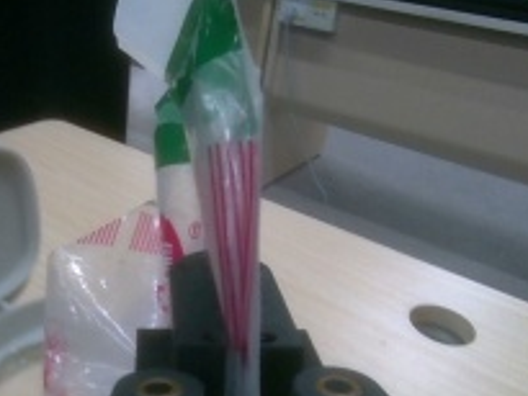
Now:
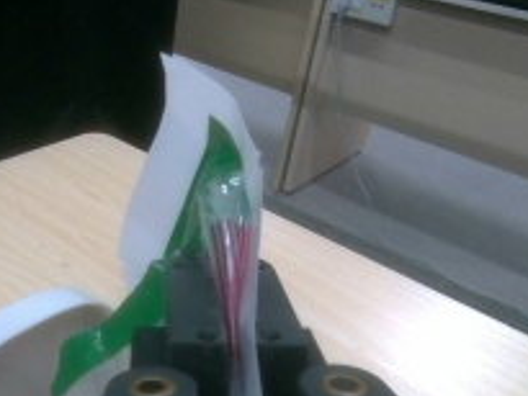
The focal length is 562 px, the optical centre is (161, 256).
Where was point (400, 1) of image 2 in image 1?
[340, 9]
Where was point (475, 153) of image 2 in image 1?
[417, 145]
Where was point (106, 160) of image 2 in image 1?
[63, 142]
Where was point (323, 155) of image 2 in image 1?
[282, 157]
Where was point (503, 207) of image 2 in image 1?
[454, 199]
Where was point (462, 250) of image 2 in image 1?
[415, 239]
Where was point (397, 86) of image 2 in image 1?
[344, 87]
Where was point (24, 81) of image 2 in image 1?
out of view
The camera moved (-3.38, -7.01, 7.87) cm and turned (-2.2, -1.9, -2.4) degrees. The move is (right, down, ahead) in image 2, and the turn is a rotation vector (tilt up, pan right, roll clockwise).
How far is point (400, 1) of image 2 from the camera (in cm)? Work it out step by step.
Match in image 1: (340, 9)
Lens distortion: small
With the camera's turn undone = (340, 9) rotated by (2.2, 1.9, 2.4) degrees = (375, -12)
Shift in x = 375 - 400 = -25 px
Pixels from centre = 375 - 161 = 214 px
Depth = (focal length * move right - pixels from centre * move ahead) / shift = (562 * (-3.38) - 214 * 7.87) / (-25) = (-1899.56 - 1684.18) / (-25) = -3583.74 / (-25) = 143.3 cm
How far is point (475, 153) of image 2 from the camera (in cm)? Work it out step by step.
Match in image 1: (417, 145)
Lens distortion: small
With the camera's turn undone = (417, 145) rotated by (2.2, 1.9, 2.4) degrees = (447, 132)
Shift in x = 447 - 475 = -28 px
Pixels from centre = 447 - 161 = 286 px
Depth = (focal length * move right - pixels from centre * move ahead) / shift = (562 * (-3.38) - 286 * 7.87) / (-28) = (-1899.56 - 2250.82) / (-28) = -4150.38 / (-28) = 148.2 cm
